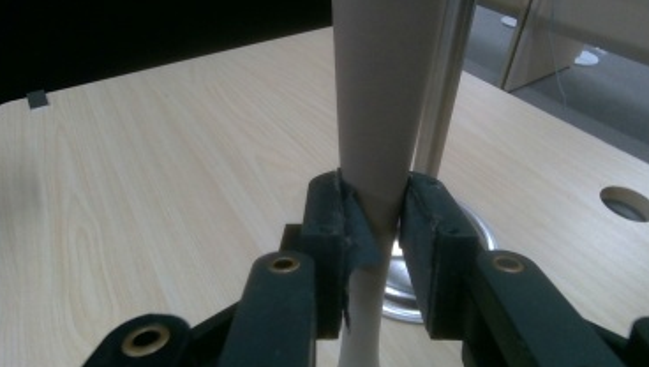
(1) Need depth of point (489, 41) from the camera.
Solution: 80.6 in
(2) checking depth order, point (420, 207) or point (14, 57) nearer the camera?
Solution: point (420, 207)
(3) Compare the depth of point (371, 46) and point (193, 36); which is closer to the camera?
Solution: point (371, 46)
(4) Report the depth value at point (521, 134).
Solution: 17.6 in
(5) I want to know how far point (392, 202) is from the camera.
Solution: 3.6 in
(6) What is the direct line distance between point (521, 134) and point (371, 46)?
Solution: 17.4 in
